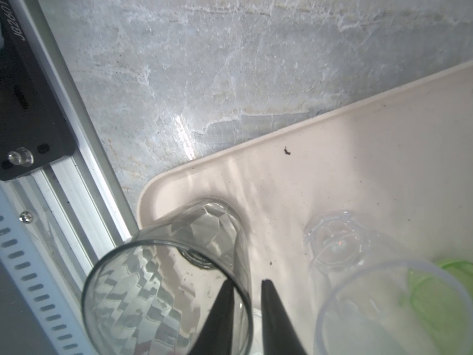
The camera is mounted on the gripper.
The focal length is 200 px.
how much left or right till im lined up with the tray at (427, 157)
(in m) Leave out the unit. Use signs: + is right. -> 0.123
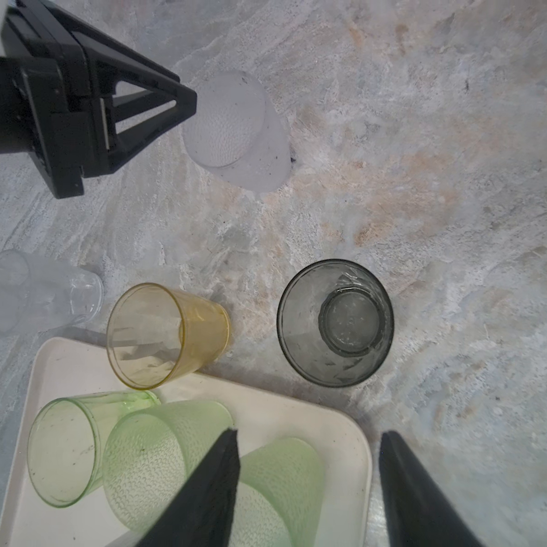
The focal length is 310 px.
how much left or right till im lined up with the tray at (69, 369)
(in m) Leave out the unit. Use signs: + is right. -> -0.267
